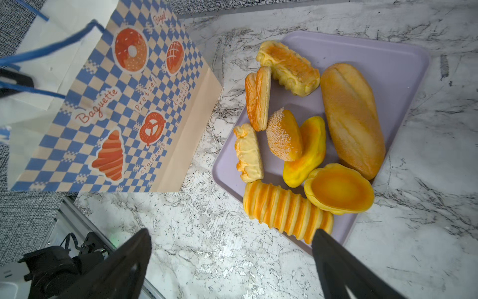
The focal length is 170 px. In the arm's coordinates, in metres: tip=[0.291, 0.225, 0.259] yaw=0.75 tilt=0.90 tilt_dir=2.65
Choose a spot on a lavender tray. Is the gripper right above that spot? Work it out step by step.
Lavender tray: at (388, 56)
Spot straight below the gripper: (277, 221)
Offset right in the image ≈ 0.225 m
Offset up in the image ≈ 0.262 m
Image right, in the arm's axes = (cos(yaw), sin(yaw)) = (cos(0.75), sin(0.75)) = (0.732, 0.682)
Image up, in the arm's axes = (-sin(yaw), cos(yaw)) = (-0.682, 0.732)
Move = offset right * image right + offset up * image up = 0.225 * (0.732, 0.682) + 0.262 * (-0.682, 0.732) = (-0.014, 0.345) m
Goal = tip + move = (0.291, 0.225) + (-0.014, 0.345) = (0.277, 0.570) m
Length of the move = sqrt((-0.014)^2 + 0.345^2) = 0.345 m
Lined up (within 0.02 m)? 0.345 >= 0.02, so no
